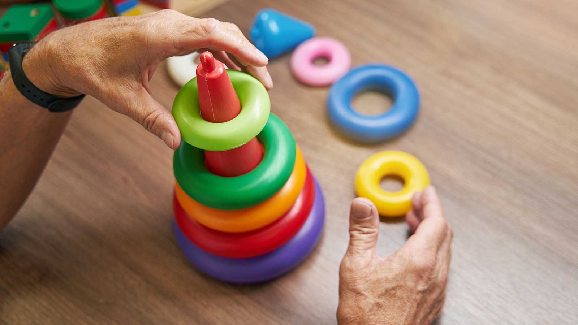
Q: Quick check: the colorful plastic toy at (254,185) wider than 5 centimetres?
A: yes
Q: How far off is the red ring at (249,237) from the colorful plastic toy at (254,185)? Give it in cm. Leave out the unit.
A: 5.7
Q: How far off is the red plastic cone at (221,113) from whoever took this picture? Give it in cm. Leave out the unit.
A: 50.1
